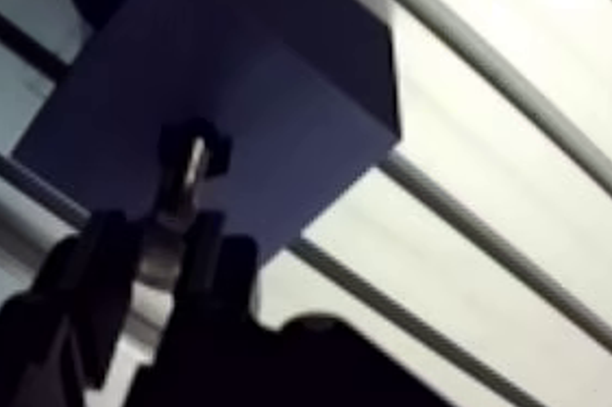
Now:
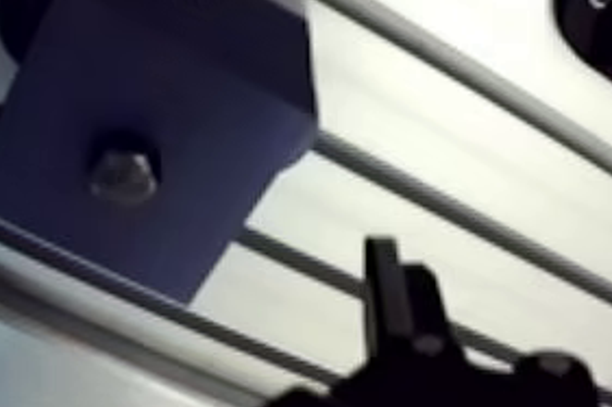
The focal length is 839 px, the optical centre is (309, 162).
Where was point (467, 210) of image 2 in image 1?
[502, 244]
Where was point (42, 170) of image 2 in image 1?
[101, 139]
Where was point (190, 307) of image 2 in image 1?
hidden
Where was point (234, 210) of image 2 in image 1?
[294, 217]
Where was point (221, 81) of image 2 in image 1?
[311, 83]
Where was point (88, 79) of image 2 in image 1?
[171, 54]
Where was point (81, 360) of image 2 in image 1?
hidden
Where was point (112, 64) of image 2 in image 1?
[201, 44]
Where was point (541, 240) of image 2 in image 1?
[569, 287]
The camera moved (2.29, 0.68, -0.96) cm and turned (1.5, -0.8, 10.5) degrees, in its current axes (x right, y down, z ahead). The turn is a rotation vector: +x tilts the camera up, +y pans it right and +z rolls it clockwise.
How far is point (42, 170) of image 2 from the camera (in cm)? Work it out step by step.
Same point in image 1: (101, 139)
Lens distortion: too large to triangulate
Depth ~ 22.2 cm
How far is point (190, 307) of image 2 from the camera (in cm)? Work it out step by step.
Same point in image 1: hidden, so can't triangulate
Depth ~ 33.8 cm
